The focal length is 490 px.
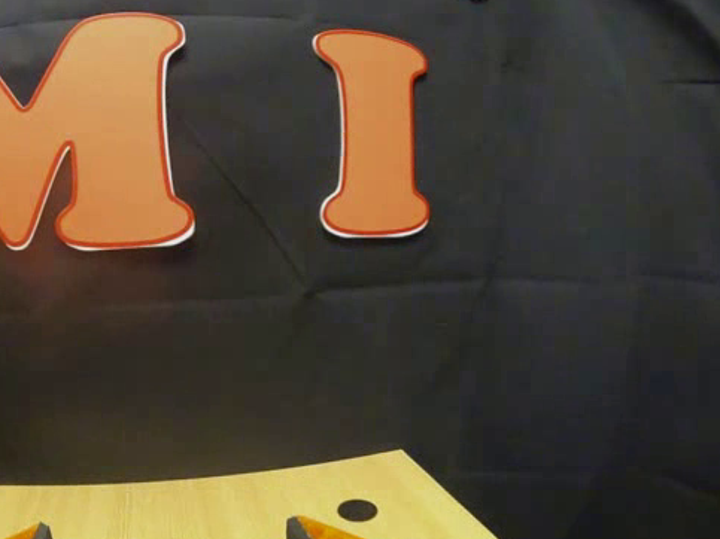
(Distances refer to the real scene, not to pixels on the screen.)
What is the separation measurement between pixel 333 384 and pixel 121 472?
1.062ft

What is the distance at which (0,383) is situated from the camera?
43.2 centimetres

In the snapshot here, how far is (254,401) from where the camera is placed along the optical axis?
0.591 m

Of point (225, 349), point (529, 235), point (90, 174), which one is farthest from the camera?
point (529, 235)

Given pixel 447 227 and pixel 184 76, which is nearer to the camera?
pixel 184 76

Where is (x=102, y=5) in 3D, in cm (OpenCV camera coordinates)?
(-25.6, -37.6, 43.5)

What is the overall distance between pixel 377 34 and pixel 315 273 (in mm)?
384

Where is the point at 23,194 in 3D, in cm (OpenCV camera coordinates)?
(-34.8, -10.5, 41.3)

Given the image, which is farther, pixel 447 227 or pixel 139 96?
pixel 447 227

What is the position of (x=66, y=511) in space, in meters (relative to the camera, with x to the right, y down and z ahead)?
(-0.343, 0.353, 0.443)

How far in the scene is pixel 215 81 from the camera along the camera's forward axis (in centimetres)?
50.3

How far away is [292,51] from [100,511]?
2.325 feet

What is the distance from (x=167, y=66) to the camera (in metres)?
0.476

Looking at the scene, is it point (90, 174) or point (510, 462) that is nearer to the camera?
point (90, 174)

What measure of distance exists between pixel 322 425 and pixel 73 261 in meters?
0.421

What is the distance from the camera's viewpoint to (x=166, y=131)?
480mm

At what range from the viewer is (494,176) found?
27.71 inches

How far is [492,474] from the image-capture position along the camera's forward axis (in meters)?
0.823

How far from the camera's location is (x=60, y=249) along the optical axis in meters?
0.444

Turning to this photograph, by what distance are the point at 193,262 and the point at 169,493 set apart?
0.355 metres

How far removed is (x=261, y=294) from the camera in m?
0.564

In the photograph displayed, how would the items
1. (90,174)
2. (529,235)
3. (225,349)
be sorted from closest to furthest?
1. (90,174)
2. (225,349)
3. (529,235)

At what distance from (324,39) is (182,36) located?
180 mm
